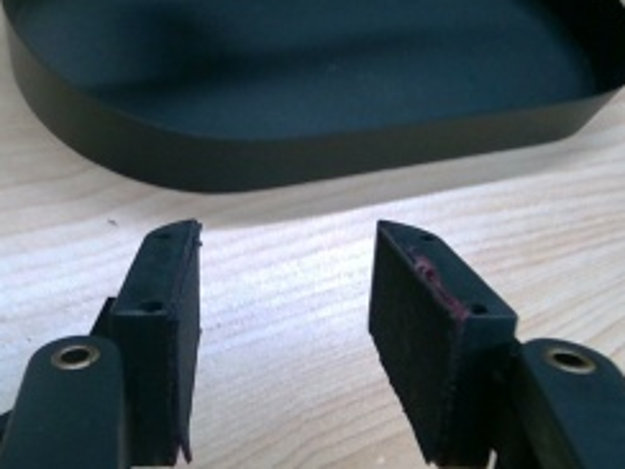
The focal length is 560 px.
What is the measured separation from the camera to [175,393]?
7.5cm

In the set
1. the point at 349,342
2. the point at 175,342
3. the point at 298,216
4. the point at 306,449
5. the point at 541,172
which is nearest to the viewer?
the point at 175,342

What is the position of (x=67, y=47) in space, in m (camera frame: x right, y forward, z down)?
(-0.098, 0.212, -0.075)

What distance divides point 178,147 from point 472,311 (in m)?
0.122

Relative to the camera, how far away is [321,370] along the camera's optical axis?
0.174m

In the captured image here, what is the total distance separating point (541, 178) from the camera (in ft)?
0.852

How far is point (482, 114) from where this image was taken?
0.223 metres

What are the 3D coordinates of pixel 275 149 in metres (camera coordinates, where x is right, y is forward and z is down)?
(-0.013, 0.185, -0.028)

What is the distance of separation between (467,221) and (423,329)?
0.503 feet

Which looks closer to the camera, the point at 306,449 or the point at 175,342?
the point at 175,342

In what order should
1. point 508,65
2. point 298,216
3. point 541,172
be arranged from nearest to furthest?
point 298,216 → point 541,172 → point 508,65

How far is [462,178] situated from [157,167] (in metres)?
0.129

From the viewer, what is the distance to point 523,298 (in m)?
0.217

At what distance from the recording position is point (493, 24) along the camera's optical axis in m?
0.317

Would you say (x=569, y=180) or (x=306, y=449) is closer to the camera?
(x=306, y=449)

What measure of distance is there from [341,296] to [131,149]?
0.281ft

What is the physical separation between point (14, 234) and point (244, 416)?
91 mm

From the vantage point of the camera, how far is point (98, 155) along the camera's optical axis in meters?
0.184

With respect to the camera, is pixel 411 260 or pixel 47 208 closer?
pixel 411 260

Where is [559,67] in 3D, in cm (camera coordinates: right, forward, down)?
(12.8, 31.3, -8.8)

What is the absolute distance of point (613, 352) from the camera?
0.217 meters

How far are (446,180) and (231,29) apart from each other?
116 mm

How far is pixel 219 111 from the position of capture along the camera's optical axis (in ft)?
0.717
